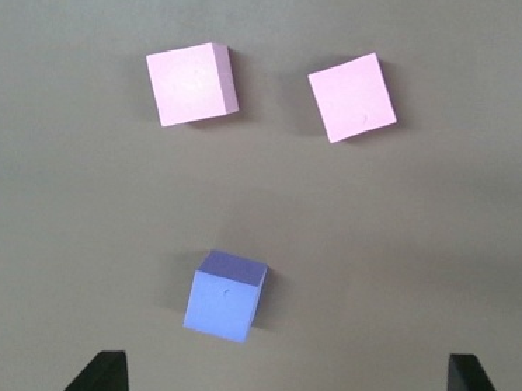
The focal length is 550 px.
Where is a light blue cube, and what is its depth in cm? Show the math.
Pixel: (228, 282)
Edges: (213, 334), (235, 257)
Span in pixels = √((235 − 213)² + (334 − 257)²) = 80 px
Physical span ≈ 7.7 cm
Distance from the camera = focal length × physical span / span in pixels = 550 × 7.7 / 80 = 52.9 cm
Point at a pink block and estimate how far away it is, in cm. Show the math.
Pixel: (350, 90)
Edges: (342, 65), (364, 131)
Span in pixels = √((364 − 342)² + (131 − 65)²) = 70 px
Physical span ≈ 6.0 cm
Distance from the camera = focal length × physical span / span in pixels = 550 × 6.0 / 70 = 47.1 cm
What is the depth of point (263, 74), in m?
0.527
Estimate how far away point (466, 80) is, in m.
0.517
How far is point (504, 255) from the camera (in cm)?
54.5
